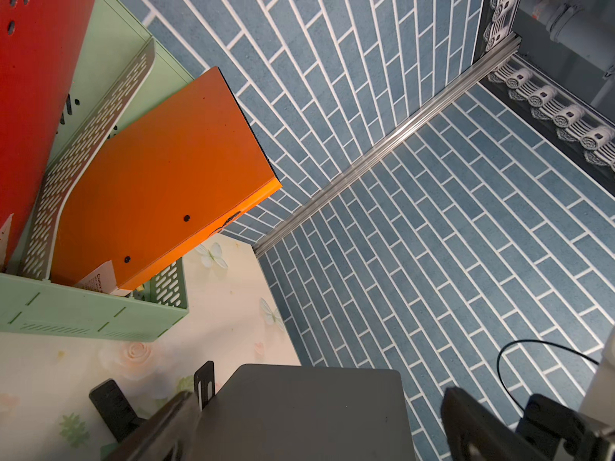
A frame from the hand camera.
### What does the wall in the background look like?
It is covered in a blue-grey brick pattern with white lines between the bricks.

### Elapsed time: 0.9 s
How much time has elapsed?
0.9 seconds

### What distance separates the point near (303, 410) from the camera? I need it in cm. A rough figure will do.
25

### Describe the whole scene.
A light green perforated holder with red and orange folders or binders in it stands on a pale floral surface at the left. Behind it are walls with a blue-grey brick pattern, and a dark gripper shows at the bottom edge. The view is tilted.

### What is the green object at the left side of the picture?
It is a light green desktop file holder with perforated panels.

### Find which of the point at (519, 233) and the point at (235, 25) lies farther from the camera.
point at (519, 233)

